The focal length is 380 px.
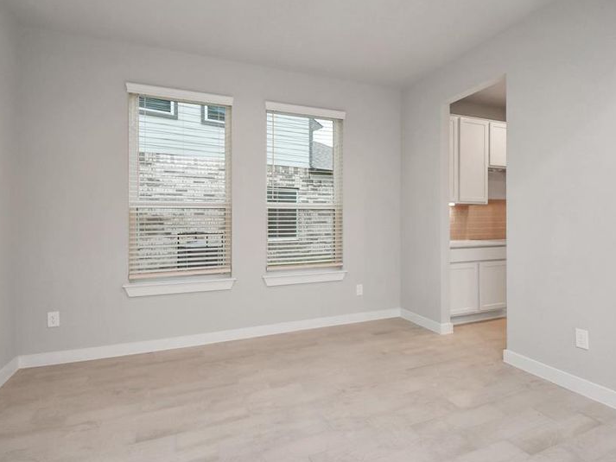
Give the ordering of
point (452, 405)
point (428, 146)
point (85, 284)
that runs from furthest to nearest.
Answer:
point (428, 146)
point (85, 284)
point (452, 405)

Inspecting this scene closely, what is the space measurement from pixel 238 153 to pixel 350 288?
74.5 inches

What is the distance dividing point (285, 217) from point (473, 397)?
2.40m

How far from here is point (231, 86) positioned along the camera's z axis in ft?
12.2

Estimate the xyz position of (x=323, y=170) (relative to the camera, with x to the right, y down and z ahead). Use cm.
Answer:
(18, -67, 412)

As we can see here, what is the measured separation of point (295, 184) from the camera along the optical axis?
398 cm

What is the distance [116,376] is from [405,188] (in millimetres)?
3312

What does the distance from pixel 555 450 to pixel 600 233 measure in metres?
1.32

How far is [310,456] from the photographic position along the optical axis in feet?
6.08

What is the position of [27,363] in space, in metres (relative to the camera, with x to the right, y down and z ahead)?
(-2.21, 1.05, 3.19)

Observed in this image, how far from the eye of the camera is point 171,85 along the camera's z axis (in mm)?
3517

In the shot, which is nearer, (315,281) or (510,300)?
(510,300)

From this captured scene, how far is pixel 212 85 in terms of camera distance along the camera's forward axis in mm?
3643

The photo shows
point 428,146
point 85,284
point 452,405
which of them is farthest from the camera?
point 428,146

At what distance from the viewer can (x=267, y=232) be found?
386 centimetres

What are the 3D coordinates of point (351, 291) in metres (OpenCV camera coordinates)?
(0.50, 0.68, 4.22)

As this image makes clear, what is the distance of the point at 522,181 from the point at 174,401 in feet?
9.66

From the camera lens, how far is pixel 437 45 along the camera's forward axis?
10.6ft

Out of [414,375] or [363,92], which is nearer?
[414,375]

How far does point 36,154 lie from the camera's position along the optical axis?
3182 millimetres

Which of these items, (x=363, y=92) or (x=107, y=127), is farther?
(x=363, y=92)

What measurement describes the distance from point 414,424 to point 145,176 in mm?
2914

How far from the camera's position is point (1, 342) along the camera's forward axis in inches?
114
